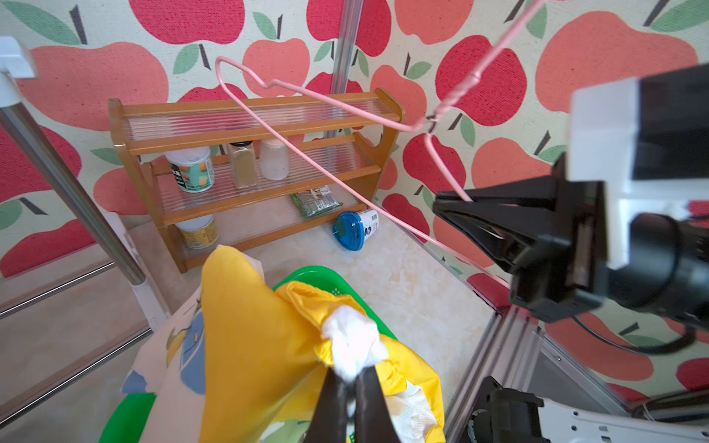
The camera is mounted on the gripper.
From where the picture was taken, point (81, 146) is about 435 mm away.
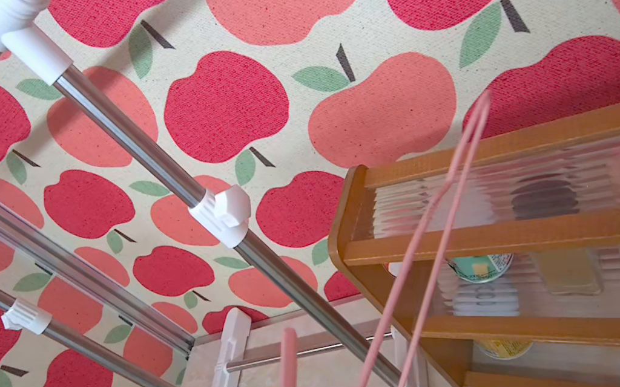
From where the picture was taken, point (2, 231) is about 685 mm away.
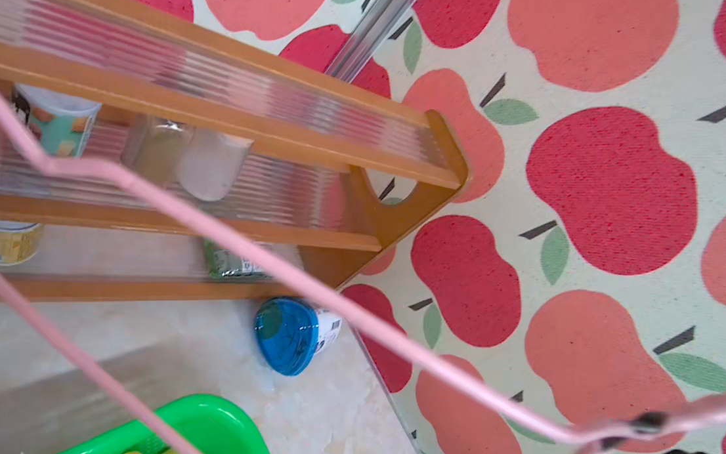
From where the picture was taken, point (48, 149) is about 329 mm away.
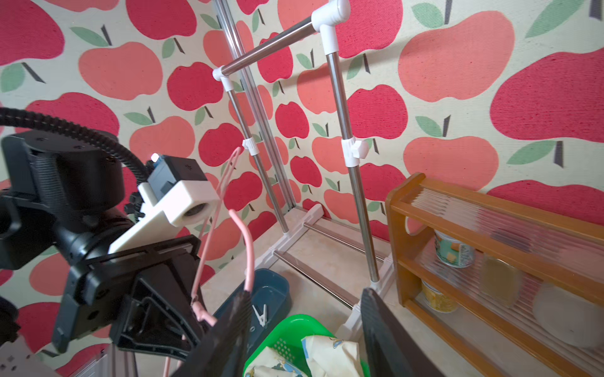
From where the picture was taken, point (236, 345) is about 85 mm away.
